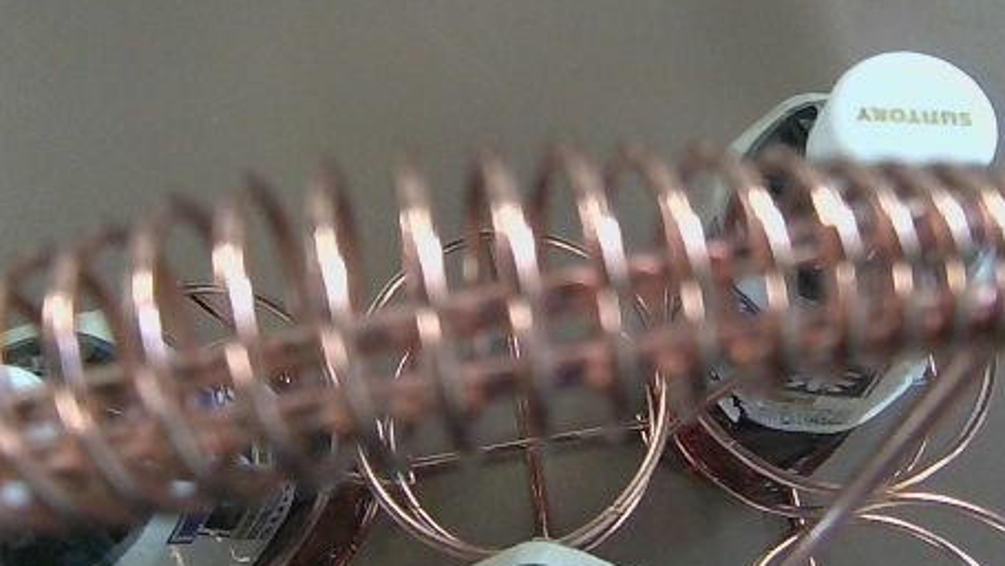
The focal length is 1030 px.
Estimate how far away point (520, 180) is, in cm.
42.1
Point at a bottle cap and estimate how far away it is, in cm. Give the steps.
Position in the image: (902, 107)
Opposite edges: (822, 107), (990, 107)
Apparent size = 990 - 822 = 168 px
Physical size ≈ 2.9 cm
Depth = focal length × physical size / apparent size = 1030 × 2.9 / 168 = 17.8 cm
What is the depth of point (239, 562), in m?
0.251
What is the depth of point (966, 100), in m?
0.185
